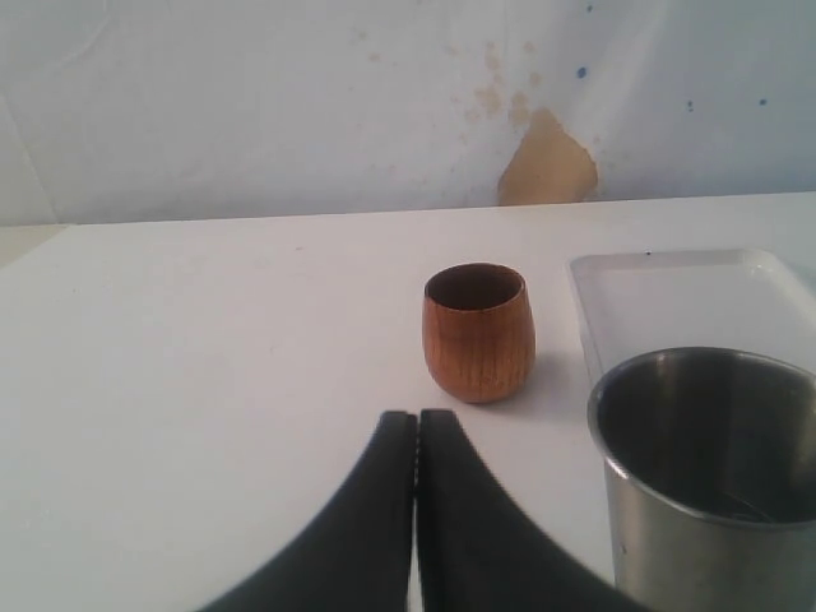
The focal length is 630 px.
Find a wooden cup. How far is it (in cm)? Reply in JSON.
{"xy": [477, 330], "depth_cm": 38.2}
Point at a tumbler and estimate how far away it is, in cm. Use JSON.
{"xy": [714, 472], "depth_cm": 28.1}
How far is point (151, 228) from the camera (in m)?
0.79
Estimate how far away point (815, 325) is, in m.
0.45
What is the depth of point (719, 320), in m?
0.47
